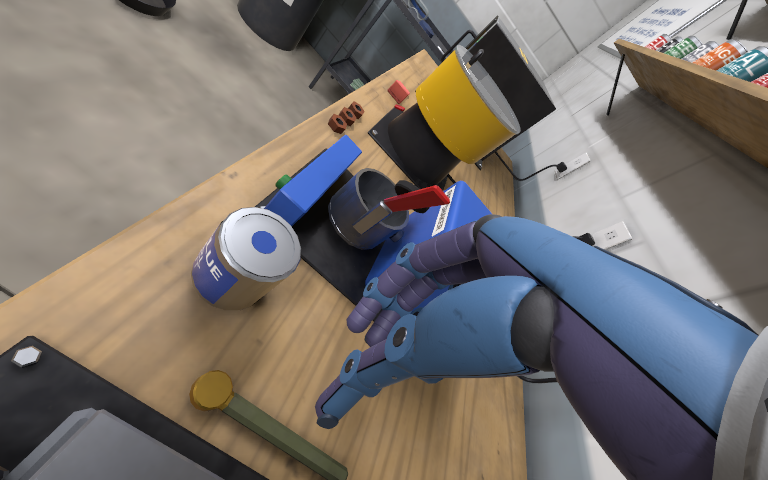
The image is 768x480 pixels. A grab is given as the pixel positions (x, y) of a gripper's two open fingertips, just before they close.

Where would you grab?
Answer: [[324, 115], [346, 136]]

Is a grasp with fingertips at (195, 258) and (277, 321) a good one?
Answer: No

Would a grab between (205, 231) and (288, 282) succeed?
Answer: Yes

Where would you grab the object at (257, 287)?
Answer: [[211, 225], [285, 285]]

